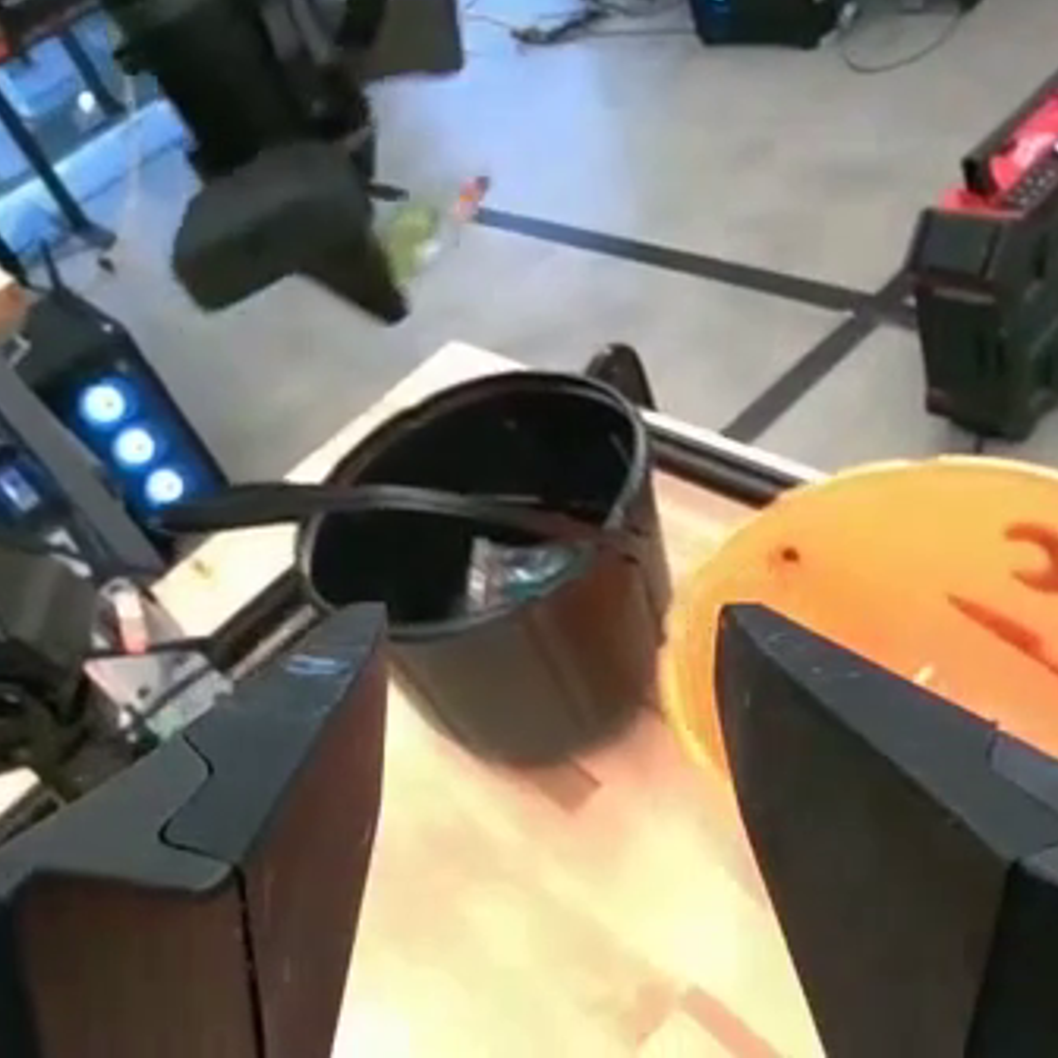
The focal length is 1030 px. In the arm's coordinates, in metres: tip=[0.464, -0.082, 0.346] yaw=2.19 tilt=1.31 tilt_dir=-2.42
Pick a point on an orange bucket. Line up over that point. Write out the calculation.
Orange bucket: pixel (984, 571)
Going straight down, the gripper lands: below the picture
Error right in the picture: about 0.106 m
Error up in the picture: about 0.236 m
Picture right, in the arm's axes = (cos(yaw), sin(yaw)) = (cos(2.19), sin(2.19)) = (-0.580, 0.814)
Picture up, in the arm's axes = (-sin(yaw), cos(yaw)) = (-0.814, -0.580)
Move = error right * picture right + error up * picture up = 0.106 * (-0.580, 0.814) + 0.236 * (-0.814, -0.580) = (-0.254, -0.051) m
Target = tip + move = (0.464, -0.082) + (-0.254, -0.051) = (0.210, -0.133) m
Distance to move = sqrt((-0.254)^2 + (-0.051)^2) = 0.259 m
Already lined up (within 0.02 m)? 0.259 >= 0.02, so no
